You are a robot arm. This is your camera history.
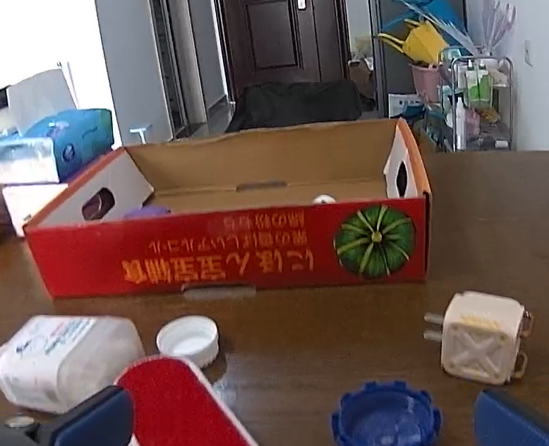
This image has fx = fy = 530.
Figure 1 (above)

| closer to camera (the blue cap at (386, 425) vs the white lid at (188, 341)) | The blue cap |
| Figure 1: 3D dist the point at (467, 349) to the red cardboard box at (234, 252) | 19 cm |
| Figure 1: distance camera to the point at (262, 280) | 40 cm |
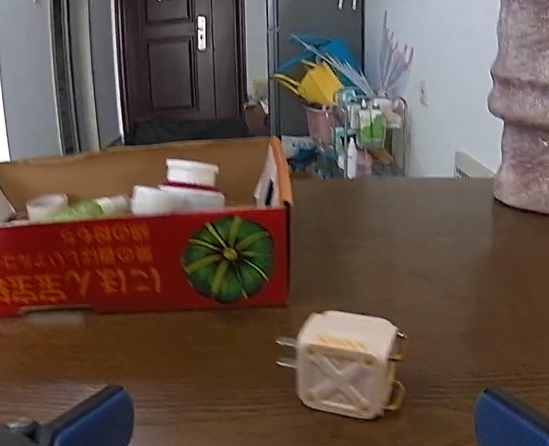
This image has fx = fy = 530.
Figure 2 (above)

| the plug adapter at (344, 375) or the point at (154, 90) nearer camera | The plug adapter at (344, 375) |
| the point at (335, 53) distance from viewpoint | 255 cm |
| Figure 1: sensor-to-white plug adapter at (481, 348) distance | 27 cm |
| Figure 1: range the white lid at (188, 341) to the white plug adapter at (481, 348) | 18 cm |
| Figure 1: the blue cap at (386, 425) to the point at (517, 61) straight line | 196 cm |
